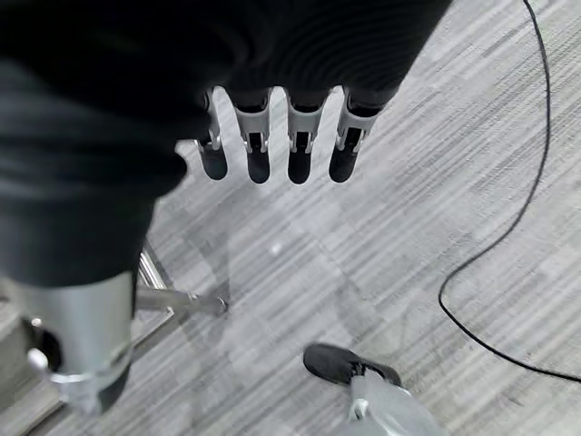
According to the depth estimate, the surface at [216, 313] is sixty-four centimetres from the camera.
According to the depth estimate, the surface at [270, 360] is sixty-two centimetres from the camera.
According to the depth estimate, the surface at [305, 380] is sixty centimetres from the camera.
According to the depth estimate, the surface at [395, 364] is fifty-eight centimetres from the camera.
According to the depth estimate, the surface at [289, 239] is sixty-five centimetres from the camera.
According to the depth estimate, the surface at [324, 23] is six centimetres from the camera.
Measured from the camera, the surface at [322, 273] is sixty-three centimetres away.
